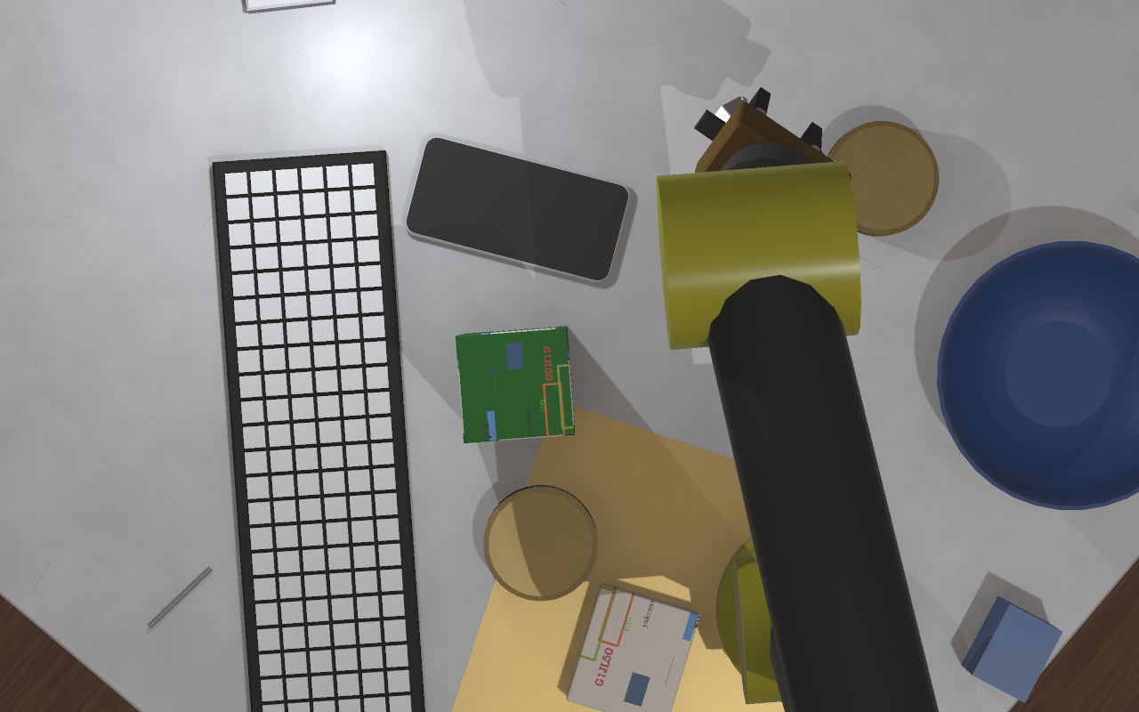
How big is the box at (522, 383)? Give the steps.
Physical size ≈ 7.7 cm
Edge pixels: (459, 388), (570, 380)
Apparent size = sqrt((570 - 459)^2 + (388 - 380)^2) = 111 px
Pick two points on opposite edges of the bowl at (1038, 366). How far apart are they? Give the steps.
Physical size ≈ 19.2 cm
Edge pixels: (1038, 245), (1038, 505)
Apparent size = 505 - 245 = 260 px
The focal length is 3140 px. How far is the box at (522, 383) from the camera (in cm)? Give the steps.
Distance = focal length * physical size / apparent size = 3140 * 7.7 / 111 = 217.8 cm
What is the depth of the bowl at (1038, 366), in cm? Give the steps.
Distance = focal length * physical size / apparent size = 3140 * 19.2 / 260 = 231.9 cm
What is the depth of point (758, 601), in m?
2.208
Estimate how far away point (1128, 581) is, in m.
3.060
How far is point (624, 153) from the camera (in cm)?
236.2
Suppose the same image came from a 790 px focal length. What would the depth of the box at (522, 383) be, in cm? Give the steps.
Distance = focal length * physical size / apparent size = 790 * 7.7 / 111 = 54.8 cm
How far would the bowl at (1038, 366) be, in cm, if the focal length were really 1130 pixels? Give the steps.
Distance = focal length * physical size / apparent size = 1130 * 19.2 / 260 = 83.4 cm
